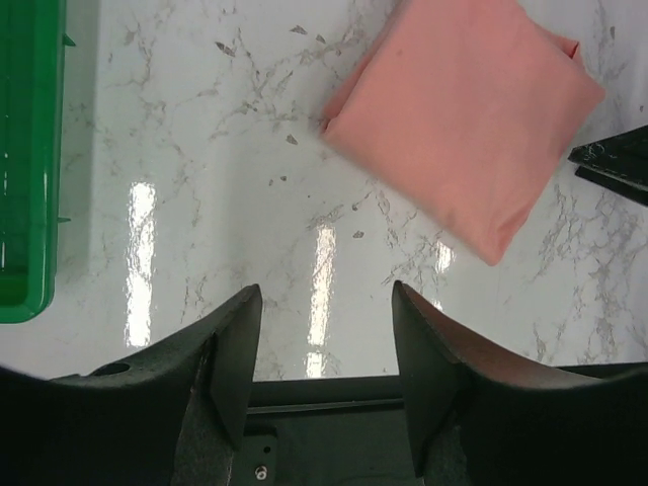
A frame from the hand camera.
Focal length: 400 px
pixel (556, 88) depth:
374 millimeters
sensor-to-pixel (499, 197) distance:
379 millimeters
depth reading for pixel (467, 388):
68 millimeters
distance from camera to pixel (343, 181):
360 millimeters
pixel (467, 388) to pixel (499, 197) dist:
348 millimeters
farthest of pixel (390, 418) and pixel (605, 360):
pixel (605, 360)
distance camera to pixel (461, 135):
355 millimeters
